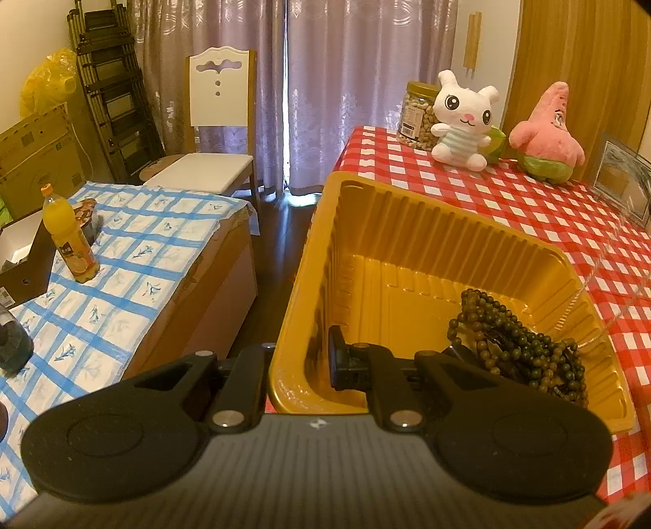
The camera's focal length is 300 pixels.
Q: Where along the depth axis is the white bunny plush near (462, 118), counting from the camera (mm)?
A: 468
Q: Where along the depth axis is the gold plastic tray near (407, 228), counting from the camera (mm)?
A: 247
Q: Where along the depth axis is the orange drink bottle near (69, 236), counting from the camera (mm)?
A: 555
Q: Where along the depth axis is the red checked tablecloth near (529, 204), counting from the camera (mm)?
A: 463
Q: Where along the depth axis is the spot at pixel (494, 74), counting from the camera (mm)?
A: 620
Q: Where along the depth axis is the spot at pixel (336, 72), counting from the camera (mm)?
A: 1313
